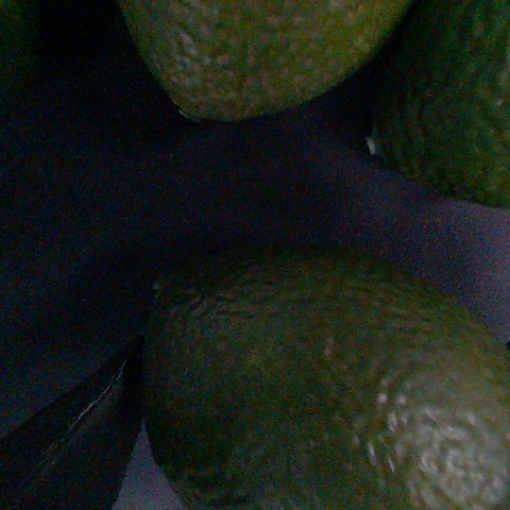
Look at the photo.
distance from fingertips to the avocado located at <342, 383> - 3.9 centimeters
